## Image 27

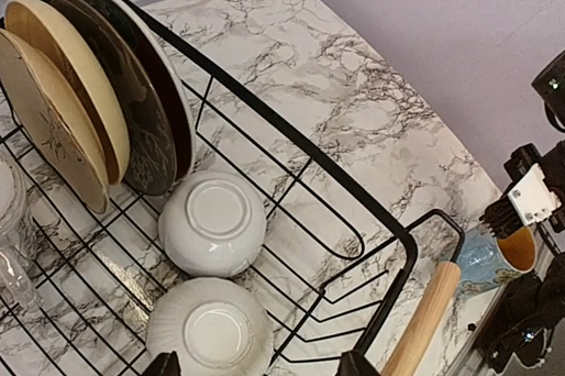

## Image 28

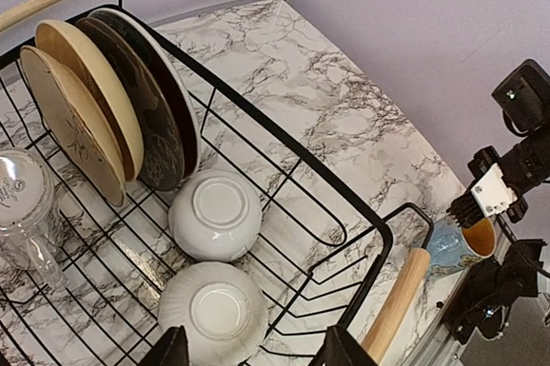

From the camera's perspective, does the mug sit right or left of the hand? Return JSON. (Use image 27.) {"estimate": "right"}
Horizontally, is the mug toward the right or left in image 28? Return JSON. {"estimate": "right"}
